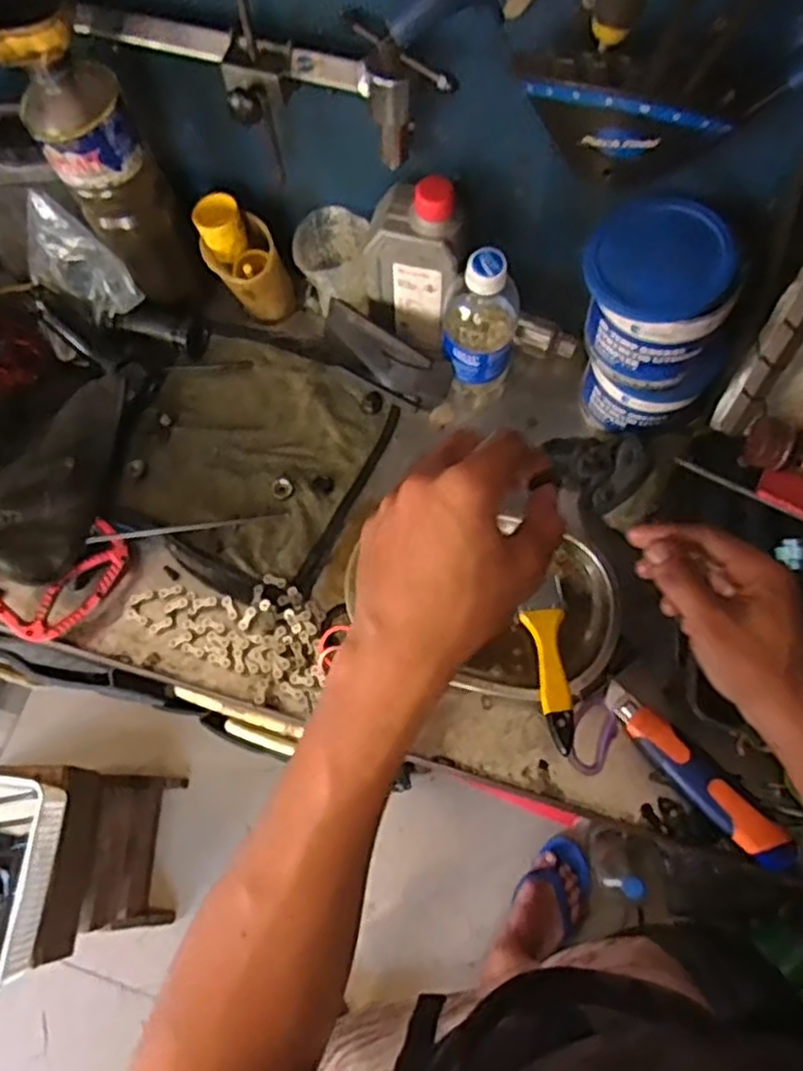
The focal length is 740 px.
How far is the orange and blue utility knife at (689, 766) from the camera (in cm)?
55.7
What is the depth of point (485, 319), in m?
0.608
